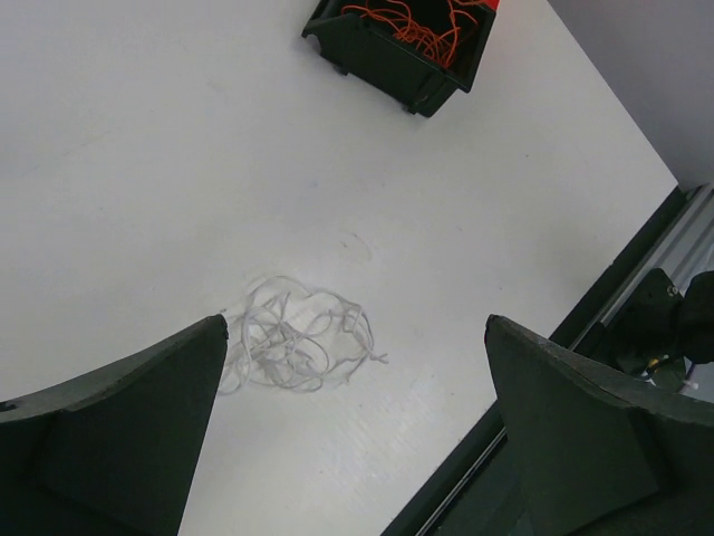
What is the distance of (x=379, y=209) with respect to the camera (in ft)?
1.55

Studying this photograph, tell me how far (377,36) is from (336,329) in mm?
289

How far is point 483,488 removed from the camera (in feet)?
1.47

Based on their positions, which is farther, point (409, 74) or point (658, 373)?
point (658, 373)

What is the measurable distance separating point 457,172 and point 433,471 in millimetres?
331

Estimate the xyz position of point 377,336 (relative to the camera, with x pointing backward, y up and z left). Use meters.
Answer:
(-0.442, -0.062, -0.018)

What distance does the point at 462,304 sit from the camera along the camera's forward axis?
0.48 metres

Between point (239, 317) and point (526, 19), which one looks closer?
point (239, 317)

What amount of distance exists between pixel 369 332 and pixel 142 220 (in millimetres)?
235

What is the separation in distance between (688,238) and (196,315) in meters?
0.68

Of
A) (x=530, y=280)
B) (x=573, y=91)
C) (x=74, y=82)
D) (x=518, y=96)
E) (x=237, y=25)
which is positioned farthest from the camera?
(x=573, y=91)

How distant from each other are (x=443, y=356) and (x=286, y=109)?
0.31 metres

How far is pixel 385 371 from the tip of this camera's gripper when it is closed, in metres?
0.30

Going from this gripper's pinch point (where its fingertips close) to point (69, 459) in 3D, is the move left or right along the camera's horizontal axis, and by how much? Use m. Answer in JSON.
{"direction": "left", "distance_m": 0.045}

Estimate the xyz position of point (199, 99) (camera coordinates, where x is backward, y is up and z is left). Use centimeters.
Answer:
(-42.6, 17.1, 15.8)

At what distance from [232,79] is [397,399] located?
0.36 meters

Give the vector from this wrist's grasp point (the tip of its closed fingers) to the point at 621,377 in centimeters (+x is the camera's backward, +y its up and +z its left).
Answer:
(5.9, -0.4, -5.6)

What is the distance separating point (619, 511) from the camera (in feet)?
0.24

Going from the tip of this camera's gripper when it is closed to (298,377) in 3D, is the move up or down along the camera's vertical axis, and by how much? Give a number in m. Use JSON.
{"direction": "down", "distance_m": 0.078}

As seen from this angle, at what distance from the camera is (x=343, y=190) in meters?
0.46

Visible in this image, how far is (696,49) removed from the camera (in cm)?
58.9

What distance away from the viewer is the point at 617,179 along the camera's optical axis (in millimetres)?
612

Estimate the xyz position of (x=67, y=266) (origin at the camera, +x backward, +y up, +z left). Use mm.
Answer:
(-359, 7, 243)

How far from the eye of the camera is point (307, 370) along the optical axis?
0.41m

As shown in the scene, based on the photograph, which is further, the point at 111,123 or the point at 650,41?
the point at 650,41

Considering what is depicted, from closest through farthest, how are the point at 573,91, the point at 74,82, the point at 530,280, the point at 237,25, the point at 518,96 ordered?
the point at 74,82, the point at 237,25, the point at 530,280, the point at 518,96, the point at 573,91

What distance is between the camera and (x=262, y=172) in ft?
1.43
